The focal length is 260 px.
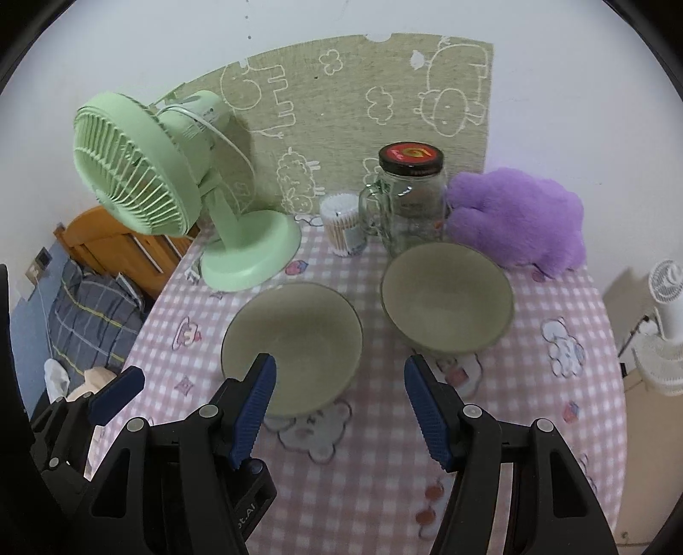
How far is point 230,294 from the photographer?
1.155 ft

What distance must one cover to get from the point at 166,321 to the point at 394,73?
0.468 metres

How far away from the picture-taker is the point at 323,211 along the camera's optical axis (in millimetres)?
317

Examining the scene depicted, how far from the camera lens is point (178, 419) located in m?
0.245

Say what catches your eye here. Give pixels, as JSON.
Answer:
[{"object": "table", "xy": [580, 445]}]

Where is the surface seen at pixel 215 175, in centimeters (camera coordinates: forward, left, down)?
(28.9, 16.0, -15.1)

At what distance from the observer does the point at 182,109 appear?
0.672ft

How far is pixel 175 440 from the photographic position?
0.202 ft

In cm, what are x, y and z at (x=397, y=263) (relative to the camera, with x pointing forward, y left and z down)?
(25.0, -5.6, -2.8)

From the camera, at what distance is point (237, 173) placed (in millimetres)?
395

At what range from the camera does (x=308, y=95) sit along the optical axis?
276mm

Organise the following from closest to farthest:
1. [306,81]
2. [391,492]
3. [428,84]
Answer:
1. [391,492]
2. [428,84]
3. [306,81]

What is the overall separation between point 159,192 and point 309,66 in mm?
239

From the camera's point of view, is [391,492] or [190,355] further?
[190,355]

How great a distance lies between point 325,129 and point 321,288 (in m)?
0.235

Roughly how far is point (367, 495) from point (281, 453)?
91 millimetres

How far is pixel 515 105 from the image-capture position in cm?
21.4

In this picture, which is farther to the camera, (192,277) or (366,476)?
(192,277)
